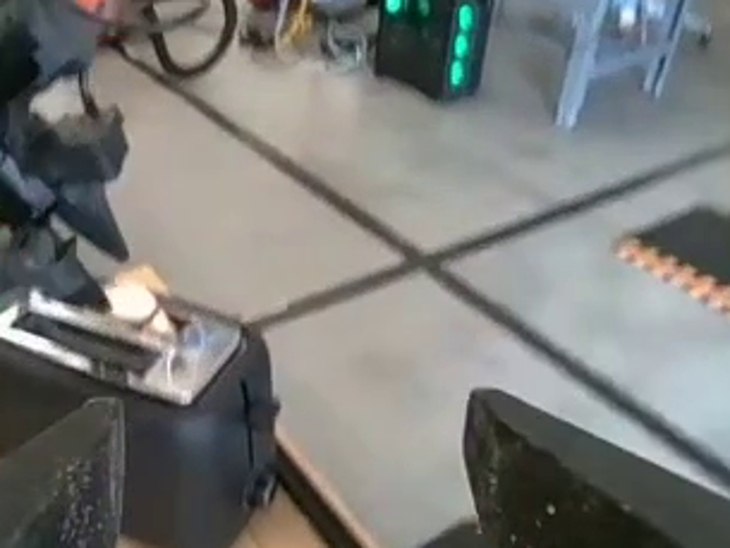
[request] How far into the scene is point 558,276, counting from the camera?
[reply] 2.62 meters
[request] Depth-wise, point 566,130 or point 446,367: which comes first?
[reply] point 446,367
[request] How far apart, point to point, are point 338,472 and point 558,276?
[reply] 1.13 meters
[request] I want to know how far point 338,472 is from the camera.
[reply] 1.82 meters
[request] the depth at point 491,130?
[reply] 3.58 meters
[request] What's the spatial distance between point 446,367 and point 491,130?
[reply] 1.67 meters
